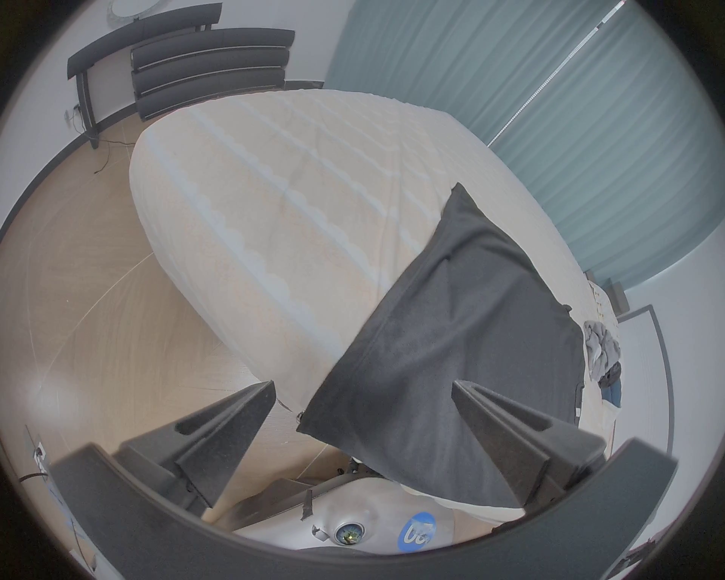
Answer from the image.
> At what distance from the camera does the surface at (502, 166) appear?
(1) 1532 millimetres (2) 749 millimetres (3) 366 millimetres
2
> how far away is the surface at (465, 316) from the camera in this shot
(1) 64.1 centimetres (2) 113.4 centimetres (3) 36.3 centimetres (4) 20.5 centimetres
4
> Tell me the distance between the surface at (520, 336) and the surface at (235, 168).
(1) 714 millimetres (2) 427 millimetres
2
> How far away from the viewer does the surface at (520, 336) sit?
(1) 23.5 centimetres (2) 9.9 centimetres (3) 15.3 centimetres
1
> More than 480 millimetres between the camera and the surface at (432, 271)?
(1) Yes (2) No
2
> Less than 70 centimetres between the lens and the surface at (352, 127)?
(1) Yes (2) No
1
